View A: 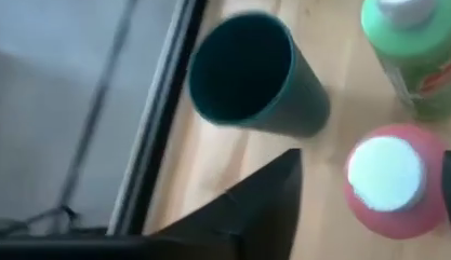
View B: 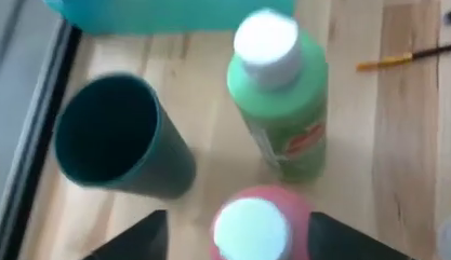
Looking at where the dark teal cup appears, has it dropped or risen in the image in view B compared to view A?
dropped

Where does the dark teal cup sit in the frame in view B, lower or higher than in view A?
lower

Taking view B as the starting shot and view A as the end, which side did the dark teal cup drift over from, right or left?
left

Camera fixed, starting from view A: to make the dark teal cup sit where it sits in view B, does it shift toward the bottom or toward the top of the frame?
toward the bottom

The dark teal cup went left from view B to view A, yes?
no

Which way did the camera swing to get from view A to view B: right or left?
right

